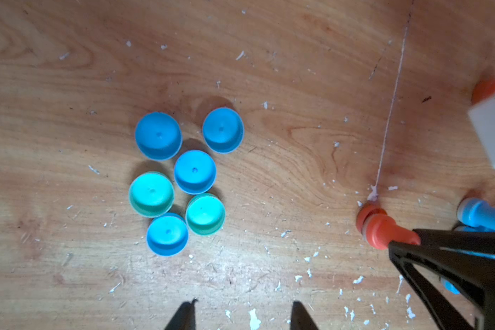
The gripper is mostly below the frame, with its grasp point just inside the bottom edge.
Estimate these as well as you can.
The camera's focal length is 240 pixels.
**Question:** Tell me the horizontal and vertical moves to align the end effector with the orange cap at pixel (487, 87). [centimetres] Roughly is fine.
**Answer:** 21 cm right, 6 cm up

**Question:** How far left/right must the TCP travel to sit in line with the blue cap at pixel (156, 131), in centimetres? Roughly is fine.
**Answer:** 5 cm left

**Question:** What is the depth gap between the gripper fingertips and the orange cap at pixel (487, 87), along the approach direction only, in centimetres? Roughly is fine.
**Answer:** 15 cm

